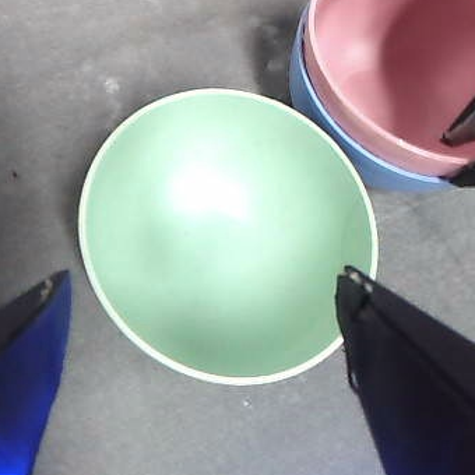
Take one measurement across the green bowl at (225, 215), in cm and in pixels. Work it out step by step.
Actual span: about 14.7 cm
Opposite edges: (163, 362), (287, 108)
Span in pixels = sqrt((287 - 163)^2 + (362 - 108)^2) = 283 px
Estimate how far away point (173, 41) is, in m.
0.44
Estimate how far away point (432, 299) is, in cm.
39.9
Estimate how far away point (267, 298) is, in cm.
34.7
